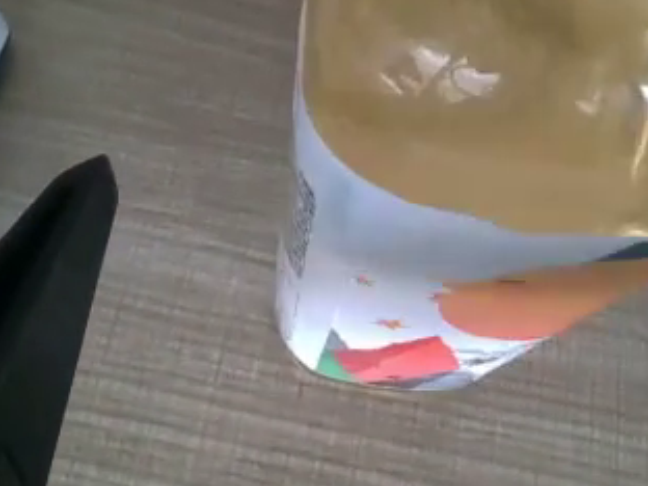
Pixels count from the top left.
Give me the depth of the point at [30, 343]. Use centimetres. 8.4 centimetres.
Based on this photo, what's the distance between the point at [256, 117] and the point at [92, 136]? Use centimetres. 4.7 centimetres.
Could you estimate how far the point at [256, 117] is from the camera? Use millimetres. 199 millimetres.
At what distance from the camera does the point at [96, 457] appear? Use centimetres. 16.4 centimetres.
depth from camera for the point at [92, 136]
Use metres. 0.192 metres.
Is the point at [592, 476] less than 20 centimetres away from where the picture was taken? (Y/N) Y.
